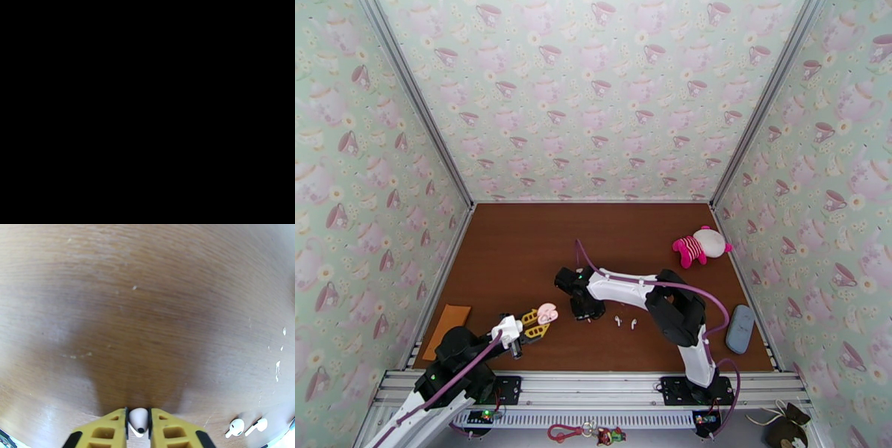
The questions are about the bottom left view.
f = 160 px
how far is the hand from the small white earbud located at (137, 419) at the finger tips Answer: 11 millimeters
